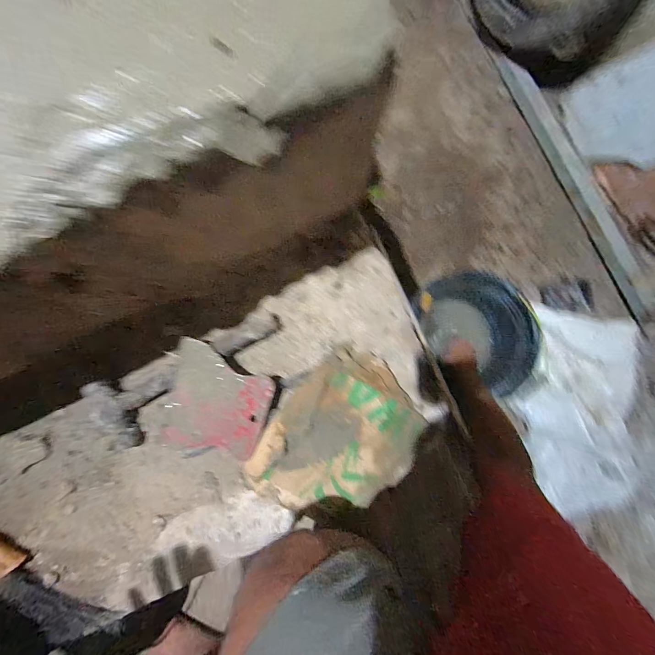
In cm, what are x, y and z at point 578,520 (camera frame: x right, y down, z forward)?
(65.0, 50.1, 83.1)

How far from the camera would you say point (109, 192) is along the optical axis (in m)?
0.159

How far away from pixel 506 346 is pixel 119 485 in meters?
0.799

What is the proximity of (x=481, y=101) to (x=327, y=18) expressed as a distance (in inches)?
39.63

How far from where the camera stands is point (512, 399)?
0.805 metres

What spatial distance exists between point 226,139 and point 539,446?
0.970m

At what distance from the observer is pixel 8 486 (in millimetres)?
370

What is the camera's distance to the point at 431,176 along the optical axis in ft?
2.917

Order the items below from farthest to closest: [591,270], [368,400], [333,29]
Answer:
[591,270] → [368,400] → [333,29]

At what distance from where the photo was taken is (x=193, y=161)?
0.545 ft

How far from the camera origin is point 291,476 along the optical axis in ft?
1.193

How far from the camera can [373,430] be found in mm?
357

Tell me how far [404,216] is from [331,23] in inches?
31.46

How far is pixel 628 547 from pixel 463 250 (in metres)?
0.865

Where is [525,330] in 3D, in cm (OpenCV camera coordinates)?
(44.2, 0.7, 71.6)

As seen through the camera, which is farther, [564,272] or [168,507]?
[564,272]

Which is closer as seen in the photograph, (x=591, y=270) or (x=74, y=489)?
(x=74, y=489)

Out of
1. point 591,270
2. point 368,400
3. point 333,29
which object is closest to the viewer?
point 333,29

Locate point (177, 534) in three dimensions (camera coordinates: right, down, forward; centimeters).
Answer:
(-17.2, 23.8, 36.9)

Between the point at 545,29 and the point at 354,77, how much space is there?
110.1 cm

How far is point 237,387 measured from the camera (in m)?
0.343

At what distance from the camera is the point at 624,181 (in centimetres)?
77.4
